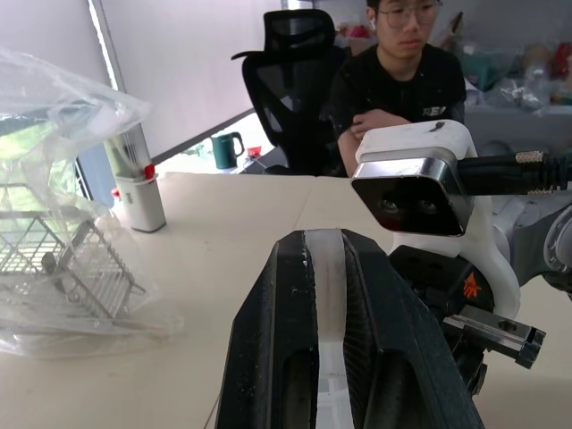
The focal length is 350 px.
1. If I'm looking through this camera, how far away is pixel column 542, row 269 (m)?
0.215 m.
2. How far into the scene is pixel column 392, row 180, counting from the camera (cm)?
13.6 cm.
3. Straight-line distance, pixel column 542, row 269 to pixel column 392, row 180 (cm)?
14.8 cm.
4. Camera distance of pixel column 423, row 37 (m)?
0.874 m.
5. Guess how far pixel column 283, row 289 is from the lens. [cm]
6.9 cm.
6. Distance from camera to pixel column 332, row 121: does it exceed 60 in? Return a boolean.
False
